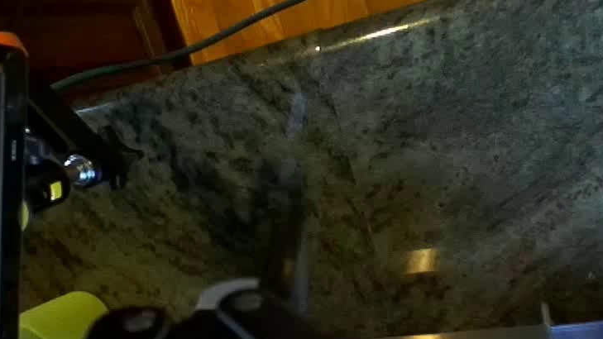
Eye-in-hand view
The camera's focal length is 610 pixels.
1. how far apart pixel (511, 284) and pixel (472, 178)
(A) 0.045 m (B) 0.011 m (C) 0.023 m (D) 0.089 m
(D) 0.089 m
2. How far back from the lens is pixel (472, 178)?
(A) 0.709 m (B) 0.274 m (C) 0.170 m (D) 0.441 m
(D) 0.441 m
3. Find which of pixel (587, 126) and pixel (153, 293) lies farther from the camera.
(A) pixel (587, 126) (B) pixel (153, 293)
(B) pixel (153, 293)
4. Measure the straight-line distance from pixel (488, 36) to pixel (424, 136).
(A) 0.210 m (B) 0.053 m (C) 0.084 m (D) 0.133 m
(C) 0.084 m
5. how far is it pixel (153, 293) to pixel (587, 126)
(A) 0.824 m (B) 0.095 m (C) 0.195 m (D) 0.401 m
(D) 0.401 m
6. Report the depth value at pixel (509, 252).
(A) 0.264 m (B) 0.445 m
(B) 0.445 m
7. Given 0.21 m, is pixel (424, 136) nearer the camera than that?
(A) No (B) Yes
(A) No
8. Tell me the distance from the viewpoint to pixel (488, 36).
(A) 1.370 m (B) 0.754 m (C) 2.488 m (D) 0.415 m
(D) 0.415 m
